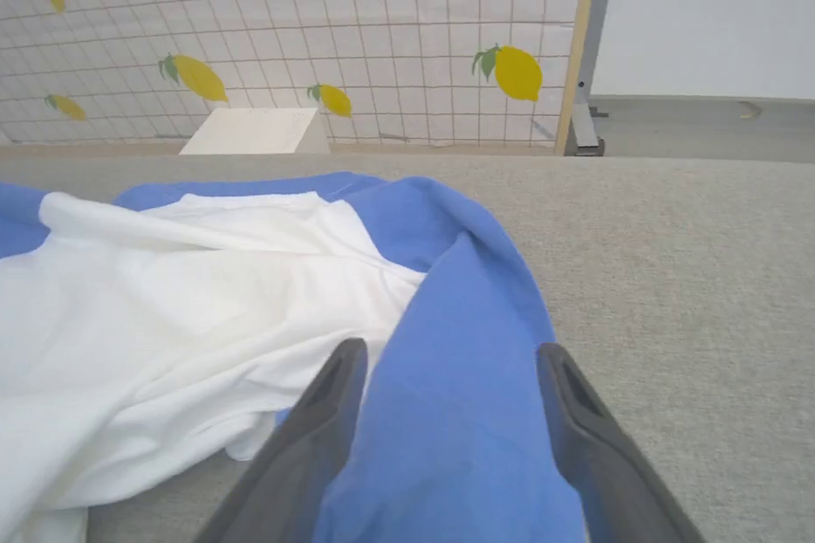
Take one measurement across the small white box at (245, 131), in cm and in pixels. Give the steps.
True size ≈ 24.3 cm
Opposite edges: (196, 131), (325, 131)
Apparent size = 325 − 196 = 129 px
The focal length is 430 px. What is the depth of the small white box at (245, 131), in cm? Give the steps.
Depth = focal length × true size ÷ apparent size = 430 × 24.3 ÷ 129 = 81.0 cm
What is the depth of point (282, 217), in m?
0.261
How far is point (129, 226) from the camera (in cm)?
24.9
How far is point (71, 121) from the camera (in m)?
0.912
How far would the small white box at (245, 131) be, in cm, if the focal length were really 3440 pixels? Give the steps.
Depth = focal length × true size ÷ apparent size = 3440 × 24.3 ÷ 129 = 648.0 cm
